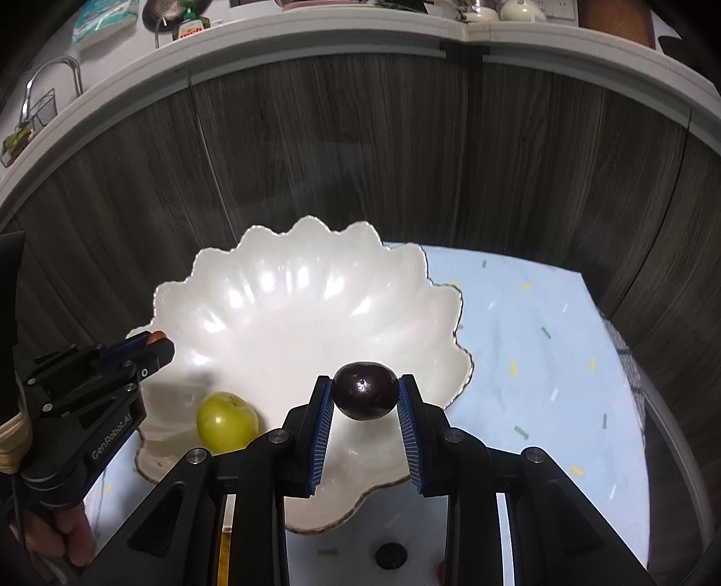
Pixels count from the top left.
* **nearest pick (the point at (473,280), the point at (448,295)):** The point at (448,295)
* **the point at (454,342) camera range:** 18.2 centimeters
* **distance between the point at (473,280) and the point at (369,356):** 15.7 centimeters
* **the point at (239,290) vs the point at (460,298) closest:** The point at (460,298)
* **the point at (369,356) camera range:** 24.0 centimeters
